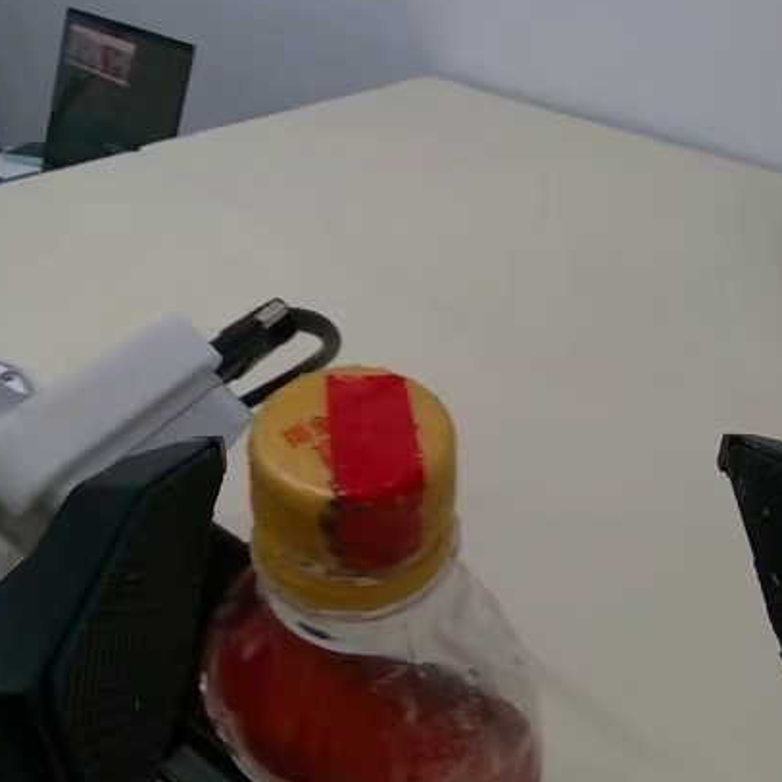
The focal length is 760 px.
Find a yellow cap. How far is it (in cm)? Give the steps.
Pixel: (350, 444)
Endpoints: (352, 367), (352, 610)
Span in pixels = 610 − 367 = 243 px
True span ≈ 3.5 cm
Distance from the camera = focal length × true span ÷ span in pixels = 760 × 3.5 ÷ 243 = 10.9 cm
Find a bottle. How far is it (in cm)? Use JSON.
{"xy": [371, 694], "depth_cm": 11.7}
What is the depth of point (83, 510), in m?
0.073
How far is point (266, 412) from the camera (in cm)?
10.7
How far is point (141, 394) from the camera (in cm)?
13.4
